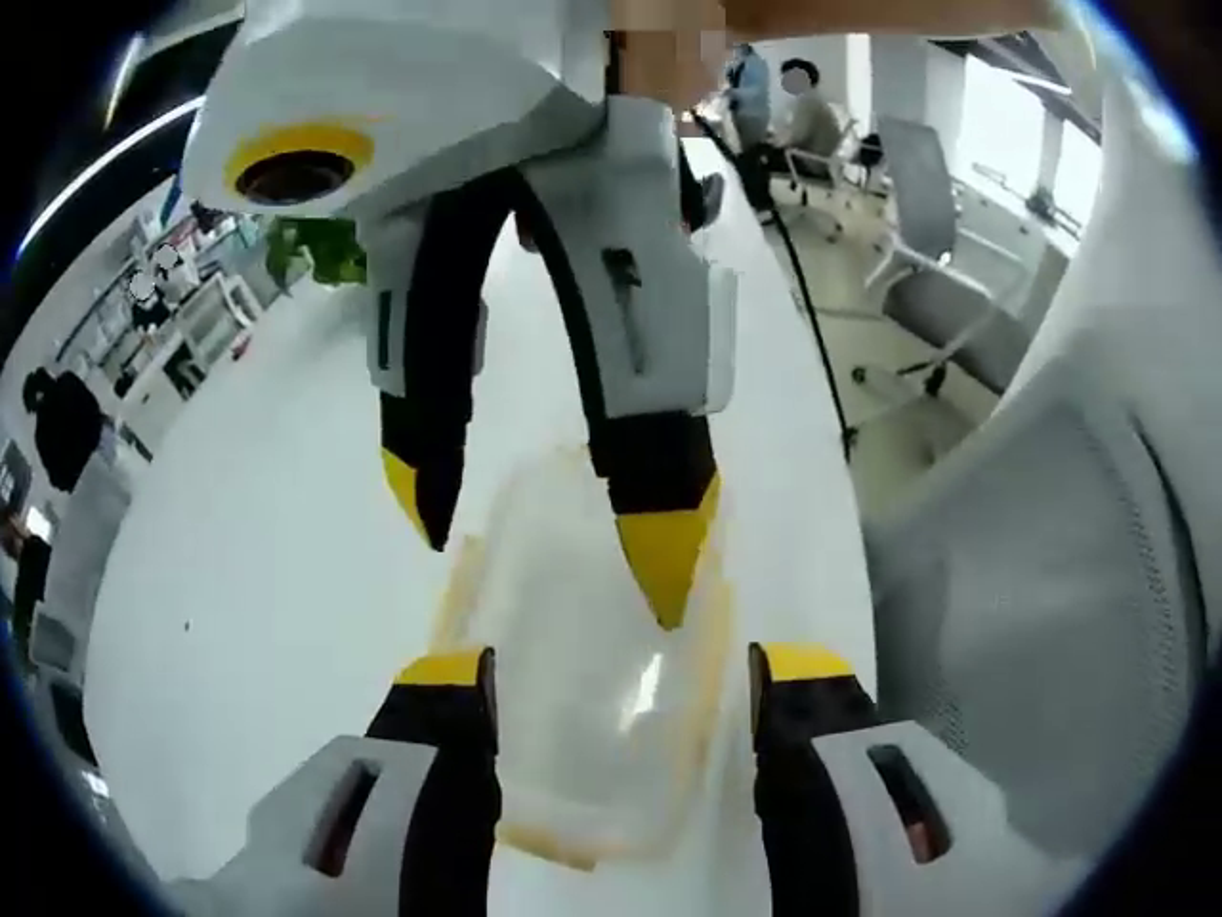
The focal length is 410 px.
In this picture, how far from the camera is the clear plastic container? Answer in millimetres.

181

